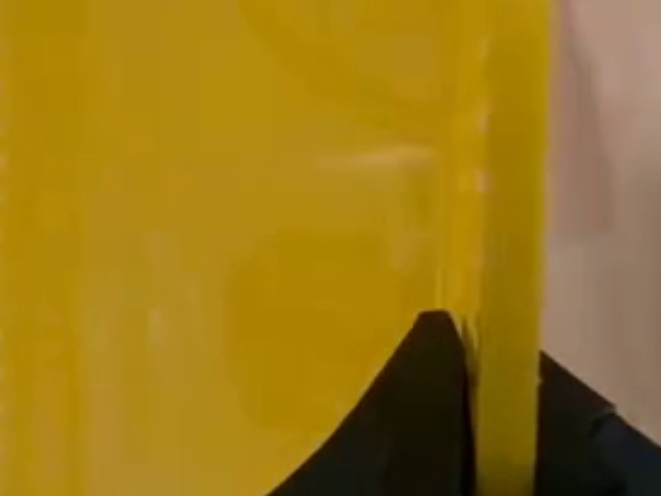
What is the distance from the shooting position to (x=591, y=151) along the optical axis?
32.2 cm

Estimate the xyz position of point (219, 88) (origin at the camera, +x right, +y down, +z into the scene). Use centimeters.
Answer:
(-2.0, -2.9, 14.4)

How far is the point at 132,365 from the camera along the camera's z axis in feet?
0.514

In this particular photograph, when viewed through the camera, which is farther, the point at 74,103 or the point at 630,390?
the point at 630,390

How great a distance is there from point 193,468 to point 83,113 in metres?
0.071

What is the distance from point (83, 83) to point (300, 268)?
0.055m

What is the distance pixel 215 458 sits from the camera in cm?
15.4

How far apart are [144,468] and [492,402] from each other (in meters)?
0.109

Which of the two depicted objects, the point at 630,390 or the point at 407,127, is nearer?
the point at 407,127

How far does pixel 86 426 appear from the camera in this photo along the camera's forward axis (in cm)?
16.0

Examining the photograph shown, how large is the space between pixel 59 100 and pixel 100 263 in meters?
0.032

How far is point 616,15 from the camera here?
31.8 centimetres

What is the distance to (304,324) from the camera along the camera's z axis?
14.7cm

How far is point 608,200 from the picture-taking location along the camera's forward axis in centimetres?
32.4

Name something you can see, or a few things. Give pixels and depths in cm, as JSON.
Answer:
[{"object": "yellow basket", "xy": [103, 130], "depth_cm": 15.3}]

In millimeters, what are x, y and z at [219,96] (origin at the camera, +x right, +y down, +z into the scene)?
(-20, -28, 144)

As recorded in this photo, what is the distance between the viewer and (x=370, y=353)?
145 mm
